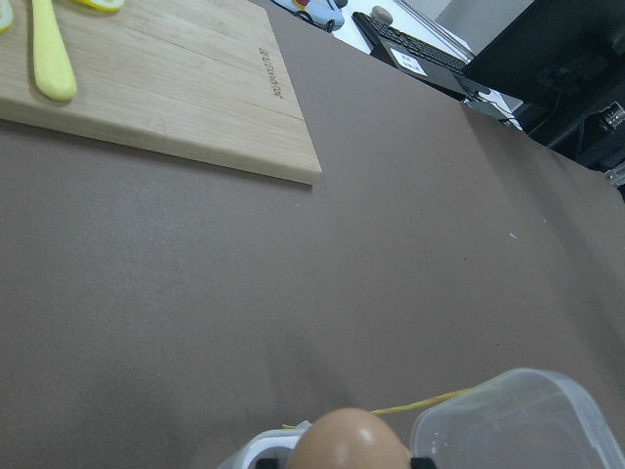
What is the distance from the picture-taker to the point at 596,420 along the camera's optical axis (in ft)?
0.58

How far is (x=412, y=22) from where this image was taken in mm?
1250

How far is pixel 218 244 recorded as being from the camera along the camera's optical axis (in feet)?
0.99

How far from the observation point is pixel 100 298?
238 mm

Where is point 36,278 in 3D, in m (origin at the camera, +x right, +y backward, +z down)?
(-0.137, -0.225, 0.021)

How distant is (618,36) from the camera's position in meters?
0.84

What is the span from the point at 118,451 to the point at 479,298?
356mm

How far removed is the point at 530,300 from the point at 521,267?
5.1cm

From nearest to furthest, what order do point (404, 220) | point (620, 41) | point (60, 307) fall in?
point (60, 307), point (404, 220), point (620, 41)

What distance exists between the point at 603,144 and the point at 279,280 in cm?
107.6

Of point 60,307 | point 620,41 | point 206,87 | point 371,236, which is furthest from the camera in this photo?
point 620,41

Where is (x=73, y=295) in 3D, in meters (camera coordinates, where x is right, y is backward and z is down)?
(-0.122, -0.231, 0.030)

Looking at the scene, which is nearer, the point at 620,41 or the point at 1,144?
the point at 1,144

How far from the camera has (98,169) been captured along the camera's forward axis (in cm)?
28.2

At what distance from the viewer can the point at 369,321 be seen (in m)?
0.34

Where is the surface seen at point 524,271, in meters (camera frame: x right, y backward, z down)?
(0.255, -0.546, 0.041)

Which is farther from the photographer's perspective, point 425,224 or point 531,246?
point 531,246

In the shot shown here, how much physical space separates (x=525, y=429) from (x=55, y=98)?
30.6 centimetres

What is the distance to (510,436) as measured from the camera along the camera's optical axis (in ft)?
0.69

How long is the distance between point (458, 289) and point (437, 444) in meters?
0.22

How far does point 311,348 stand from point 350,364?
3.2 cm

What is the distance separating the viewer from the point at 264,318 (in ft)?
0.95

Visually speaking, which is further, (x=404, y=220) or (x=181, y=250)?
(x=404, y=220)
